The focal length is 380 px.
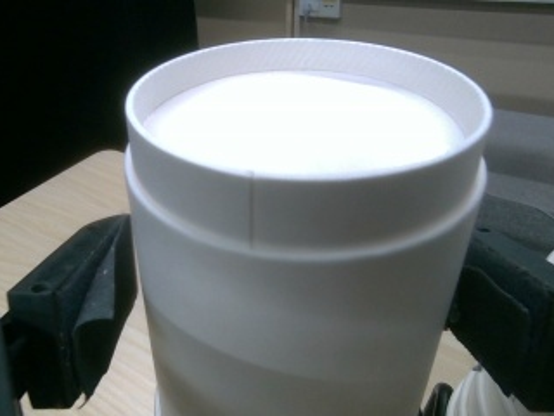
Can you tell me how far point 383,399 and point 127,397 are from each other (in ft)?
0.857

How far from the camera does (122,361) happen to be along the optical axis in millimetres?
294

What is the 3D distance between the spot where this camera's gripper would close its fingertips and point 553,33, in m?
1.523

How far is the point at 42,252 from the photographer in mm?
390

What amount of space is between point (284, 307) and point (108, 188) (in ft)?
1.606

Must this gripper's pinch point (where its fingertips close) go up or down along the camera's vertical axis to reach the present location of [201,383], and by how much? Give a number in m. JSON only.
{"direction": "down", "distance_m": 0.026}

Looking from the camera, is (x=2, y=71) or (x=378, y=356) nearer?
(x=378, y=356)

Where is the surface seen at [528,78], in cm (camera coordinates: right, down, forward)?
(84.4, -43.5, 133.6)

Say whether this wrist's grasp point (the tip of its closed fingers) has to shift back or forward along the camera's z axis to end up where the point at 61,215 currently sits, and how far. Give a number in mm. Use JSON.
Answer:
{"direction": "forward", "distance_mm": 325}

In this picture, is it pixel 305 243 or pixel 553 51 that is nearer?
pixel 305 243

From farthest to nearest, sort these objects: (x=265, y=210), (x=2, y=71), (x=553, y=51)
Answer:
(x=553, y=51) > (x=2, y=71) > (x=265, y=210)

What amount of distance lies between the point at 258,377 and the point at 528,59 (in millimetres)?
1582

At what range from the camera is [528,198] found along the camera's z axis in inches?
61.00

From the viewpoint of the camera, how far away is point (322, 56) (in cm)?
8.9

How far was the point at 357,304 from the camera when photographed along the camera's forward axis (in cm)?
5.7

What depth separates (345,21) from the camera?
1.522 metres

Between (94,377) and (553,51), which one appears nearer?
(94,377)

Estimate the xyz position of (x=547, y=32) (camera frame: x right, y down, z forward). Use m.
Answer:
(0.844, -0.551, 1.248)

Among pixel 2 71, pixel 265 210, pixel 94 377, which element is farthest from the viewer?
pixel 2 71

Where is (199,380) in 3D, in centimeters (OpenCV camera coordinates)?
(-1.4, 3.2, 6.9)

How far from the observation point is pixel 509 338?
7.4 centimetres

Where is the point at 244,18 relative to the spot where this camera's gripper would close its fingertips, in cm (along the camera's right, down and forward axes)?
(-13.9, -82.4, 149.7)

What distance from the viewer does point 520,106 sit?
1.392 metres

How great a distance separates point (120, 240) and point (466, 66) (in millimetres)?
1585

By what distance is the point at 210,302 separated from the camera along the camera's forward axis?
0.189ft

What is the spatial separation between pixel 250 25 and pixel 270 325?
1.761 meters

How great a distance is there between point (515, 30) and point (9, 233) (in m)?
1.517
